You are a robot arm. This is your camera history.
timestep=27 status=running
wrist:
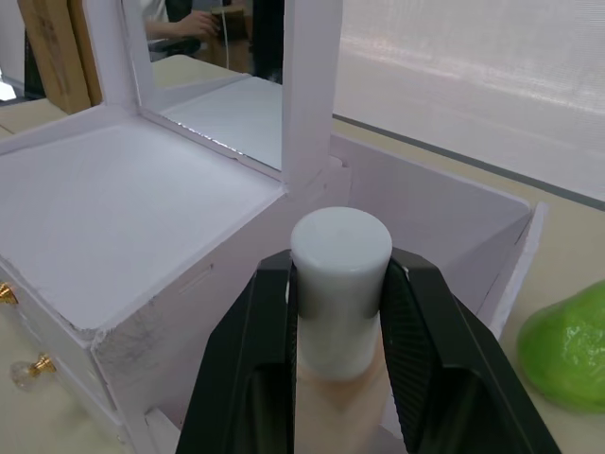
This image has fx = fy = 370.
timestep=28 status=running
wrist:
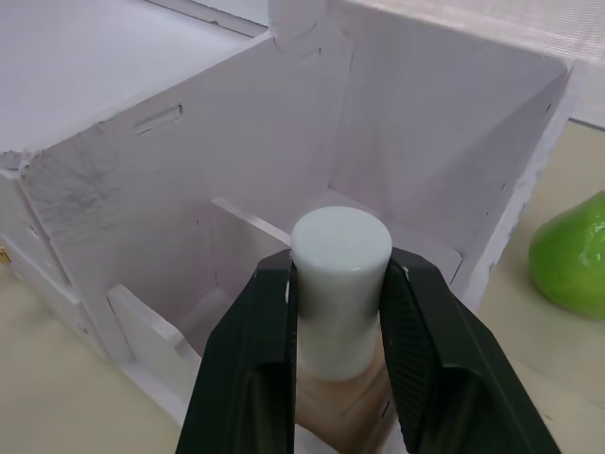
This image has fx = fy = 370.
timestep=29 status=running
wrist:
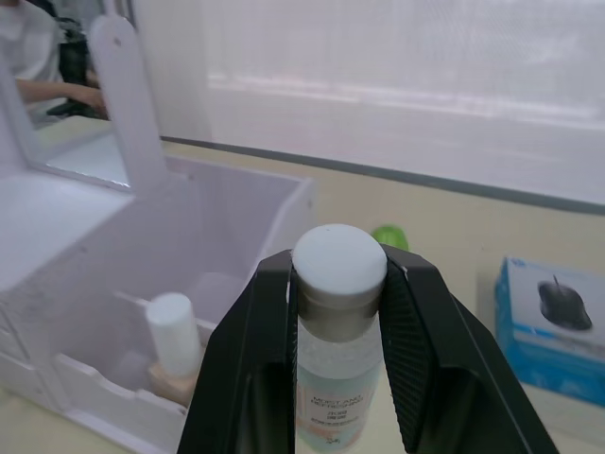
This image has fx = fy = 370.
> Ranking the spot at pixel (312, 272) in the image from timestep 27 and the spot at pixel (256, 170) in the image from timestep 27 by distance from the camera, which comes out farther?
the spot at pixel (256, 170) in the image from timestep 27
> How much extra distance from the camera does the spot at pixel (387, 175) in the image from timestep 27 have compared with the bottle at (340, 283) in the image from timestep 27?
5.6 in
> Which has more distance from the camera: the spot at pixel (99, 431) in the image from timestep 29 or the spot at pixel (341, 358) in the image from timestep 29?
the spot at pixel (99, 431) in the image from timestep 29
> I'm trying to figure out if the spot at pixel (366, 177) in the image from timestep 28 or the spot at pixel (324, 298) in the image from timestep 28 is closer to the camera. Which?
the spot at pixel (324, 298) in the image from timestep 28
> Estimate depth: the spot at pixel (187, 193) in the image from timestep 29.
12.9 in
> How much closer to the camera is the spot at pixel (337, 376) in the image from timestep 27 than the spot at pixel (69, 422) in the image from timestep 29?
6.5 in
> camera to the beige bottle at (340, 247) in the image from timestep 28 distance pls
3.3 in
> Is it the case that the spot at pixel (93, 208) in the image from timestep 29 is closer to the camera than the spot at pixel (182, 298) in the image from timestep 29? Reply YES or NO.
NO
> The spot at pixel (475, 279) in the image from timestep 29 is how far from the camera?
16.3 in
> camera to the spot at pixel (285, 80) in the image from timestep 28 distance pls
6.9 in
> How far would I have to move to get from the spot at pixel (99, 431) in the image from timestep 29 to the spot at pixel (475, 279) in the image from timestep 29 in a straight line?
15.0 in
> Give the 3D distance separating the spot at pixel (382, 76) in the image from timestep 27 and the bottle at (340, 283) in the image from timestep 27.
26.0 in
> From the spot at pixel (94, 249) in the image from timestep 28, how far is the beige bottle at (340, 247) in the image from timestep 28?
3.4 in
